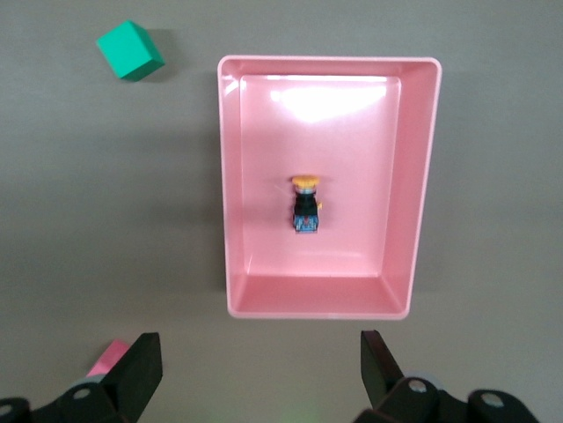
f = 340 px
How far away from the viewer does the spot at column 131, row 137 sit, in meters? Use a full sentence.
The distance between the lens and the spot at column 131, row 137 is 0.484 m.
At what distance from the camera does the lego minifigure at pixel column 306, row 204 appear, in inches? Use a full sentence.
From where the picture was taken, the lego minifigure at pixel column 306, row 204 is about 19.0 in away.
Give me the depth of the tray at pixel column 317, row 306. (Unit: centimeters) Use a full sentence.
The range from the camera to the tray at pixel column 317, row 306 is 47.6 cm.
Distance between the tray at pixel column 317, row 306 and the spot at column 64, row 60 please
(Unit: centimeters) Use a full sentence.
distance from the tray at pixel column 317, row 306 to the spot at column 64, row 60 is roughly 48.0 cm
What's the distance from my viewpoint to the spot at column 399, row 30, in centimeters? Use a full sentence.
The distance between the lens and the spot at column 399, row 30 is 43.8 cm.
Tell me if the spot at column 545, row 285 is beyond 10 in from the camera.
Yes
